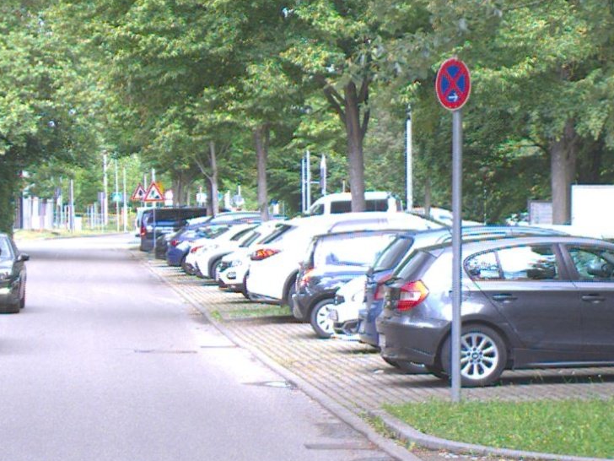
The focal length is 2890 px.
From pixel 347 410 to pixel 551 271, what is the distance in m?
3.97

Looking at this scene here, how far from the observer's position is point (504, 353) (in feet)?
90.0

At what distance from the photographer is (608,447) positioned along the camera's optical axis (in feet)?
64.9

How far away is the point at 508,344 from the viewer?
27.4 meters

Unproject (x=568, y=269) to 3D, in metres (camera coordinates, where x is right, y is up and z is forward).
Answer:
(2.52, -0.38, 28.07)

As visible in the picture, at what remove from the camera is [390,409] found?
987 inches

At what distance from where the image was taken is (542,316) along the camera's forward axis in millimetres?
27434

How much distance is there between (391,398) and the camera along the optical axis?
26.3 metres

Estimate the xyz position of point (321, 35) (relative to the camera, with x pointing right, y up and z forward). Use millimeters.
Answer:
(237, 3084, 45985)

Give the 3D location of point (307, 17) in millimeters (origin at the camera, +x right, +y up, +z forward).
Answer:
(7, 3524, 48283)

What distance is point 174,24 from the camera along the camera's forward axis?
46297 mm

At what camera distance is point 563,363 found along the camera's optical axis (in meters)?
27.5

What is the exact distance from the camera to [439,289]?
2751 cm
